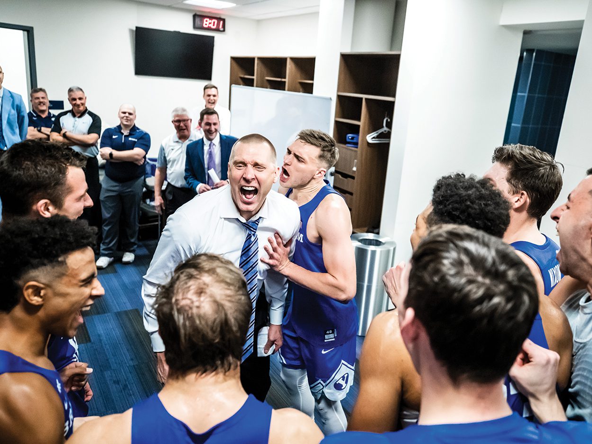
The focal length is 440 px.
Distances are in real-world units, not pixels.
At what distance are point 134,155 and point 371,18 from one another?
2.68 m

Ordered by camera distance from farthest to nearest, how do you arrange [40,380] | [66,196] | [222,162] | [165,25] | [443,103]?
1. [165,25]
2. [222,162]
3. [443,103]
4. [66,196]
5. [40,380]

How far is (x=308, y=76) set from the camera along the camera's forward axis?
5.96 m

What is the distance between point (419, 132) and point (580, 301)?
244 centimetres

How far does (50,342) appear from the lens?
1380 millimetres

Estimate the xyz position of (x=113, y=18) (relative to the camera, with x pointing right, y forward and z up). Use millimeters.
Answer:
(-2895, 7095, 3230)

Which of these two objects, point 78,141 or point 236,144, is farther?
point 78,141

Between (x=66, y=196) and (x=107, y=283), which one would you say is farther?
(x=107, y=283)

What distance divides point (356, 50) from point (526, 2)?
64.0 inches

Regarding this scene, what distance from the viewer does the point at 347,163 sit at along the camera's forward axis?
14.3 feet

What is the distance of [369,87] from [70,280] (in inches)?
156

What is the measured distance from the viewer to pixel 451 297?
68 centimetres

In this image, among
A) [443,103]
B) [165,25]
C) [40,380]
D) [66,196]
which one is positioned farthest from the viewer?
[165,25]

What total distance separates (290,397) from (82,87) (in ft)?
20.8

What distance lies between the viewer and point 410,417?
1.12 metres

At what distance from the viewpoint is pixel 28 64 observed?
21.9 ft

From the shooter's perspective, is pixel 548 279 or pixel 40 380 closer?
pixel 40 380

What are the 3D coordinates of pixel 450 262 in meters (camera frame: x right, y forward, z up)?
(0.25, 0.71, -0.07)

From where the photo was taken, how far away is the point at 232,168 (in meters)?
1.94

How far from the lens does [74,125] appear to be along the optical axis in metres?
4.68

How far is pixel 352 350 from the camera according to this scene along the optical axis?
7.52 feet

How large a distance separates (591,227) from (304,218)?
1280mm

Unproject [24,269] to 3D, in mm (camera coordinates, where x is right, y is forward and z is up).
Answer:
(-667, 1107, -116)
